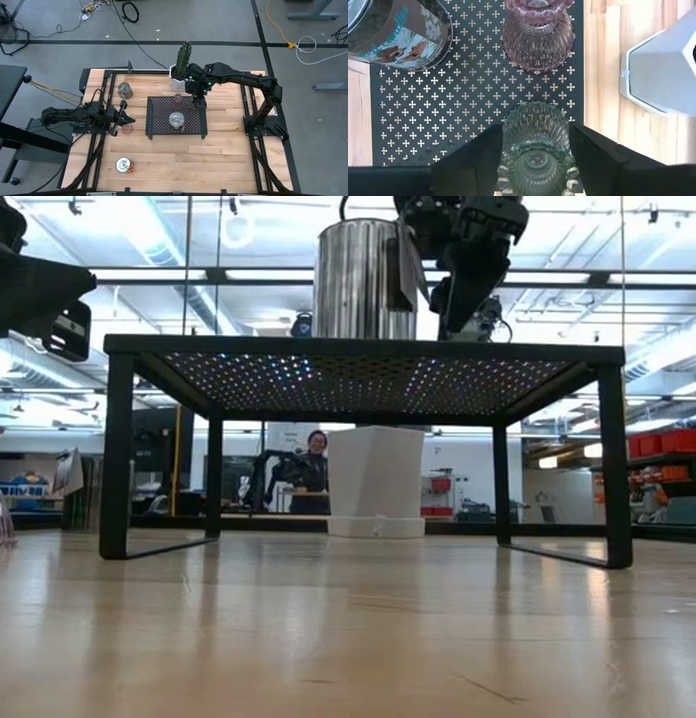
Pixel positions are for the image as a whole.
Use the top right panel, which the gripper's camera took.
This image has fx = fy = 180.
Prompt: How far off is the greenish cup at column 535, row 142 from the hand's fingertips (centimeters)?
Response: 2.2 centimetres.

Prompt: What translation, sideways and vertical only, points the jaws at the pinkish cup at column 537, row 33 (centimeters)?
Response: Right by 0.1 centimetres and up by 5.5 centimetres.

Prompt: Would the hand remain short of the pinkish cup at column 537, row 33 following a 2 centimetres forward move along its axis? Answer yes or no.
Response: Yes.

